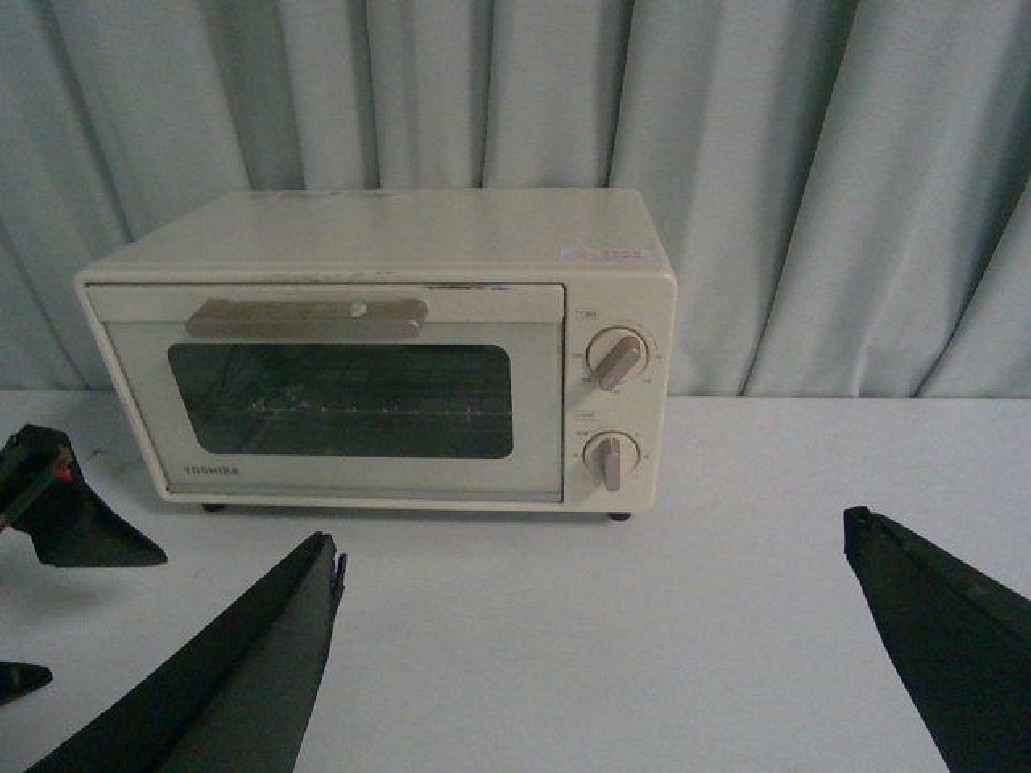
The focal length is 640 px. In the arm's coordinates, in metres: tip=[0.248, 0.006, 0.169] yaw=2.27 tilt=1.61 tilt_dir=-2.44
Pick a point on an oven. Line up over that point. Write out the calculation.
Oven: pixel (389, 338)
Where the gripper would land: below the picture
Error right in the picture ≈ -0.081 m
Error up in the picture ≈ 0.253 m
Picture right, in the arm's axes = (cos(yaw), sin(yaw)) = (cos(2.27), sin(2.27)) = (-0.644, 0.765)
Picture up, in the arm's axes = (-sin(yaw), cos(yaw)) = (-0.765, -0.644)
Move = error right · picture right + error up · picture up = -0.081 · (-0.644, 0.765) + 0.253 · (-0.765, -0.644) = (-0.141, -0.225) m
New position = tip + move = (0.248, 0.006) + (-0.141, -0.225) = (0.107, -0.219) m
Length of the move = √((-0.141)² + (-0.225)²) = 0.266 m
Lined up already (within 0.02 m)? 0.266 ≥ 0.02, so no
